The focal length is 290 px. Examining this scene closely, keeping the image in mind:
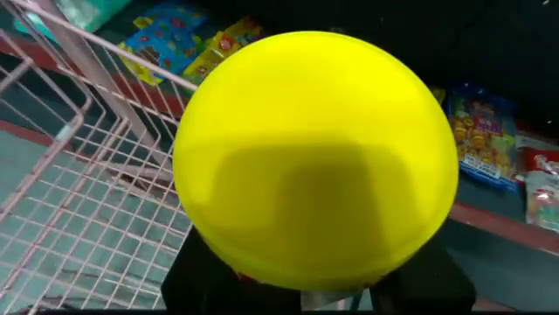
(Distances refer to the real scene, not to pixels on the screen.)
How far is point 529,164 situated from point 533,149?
45 mm

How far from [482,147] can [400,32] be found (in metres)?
0.29

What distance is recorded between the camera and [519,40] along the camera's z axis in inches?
21.41

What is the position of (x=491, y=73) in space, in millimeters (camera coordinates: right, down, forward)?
(459, -197, 614)

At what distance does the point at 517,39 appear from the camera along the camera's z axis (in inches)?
21.44

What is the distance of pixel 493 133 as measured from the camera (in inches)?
23.17

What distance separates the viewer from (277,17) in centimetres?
63.0

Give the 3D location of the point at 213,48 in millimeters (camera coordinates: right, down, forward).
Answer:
(-137, -237, 585)

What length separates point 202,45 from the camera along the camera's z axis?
597 millimetres

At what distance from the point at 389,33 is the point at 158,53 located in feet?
1.57

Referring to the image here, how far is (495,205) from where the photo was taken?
547 millimetres

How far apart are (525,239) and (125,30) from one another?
3.019 feet

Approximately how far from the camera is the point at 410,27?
57.4cm

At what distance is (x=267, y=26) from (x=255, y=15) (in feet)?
0.12

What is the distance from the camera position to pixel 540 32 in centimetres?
52.5

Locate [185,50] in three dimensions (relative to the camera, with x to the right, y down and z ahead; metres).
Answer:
(-0.195, -0.234, 0.584)

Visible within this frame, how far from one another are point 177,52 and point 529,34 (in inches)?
26.67

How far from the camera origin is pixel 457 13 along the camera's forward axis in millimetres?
531
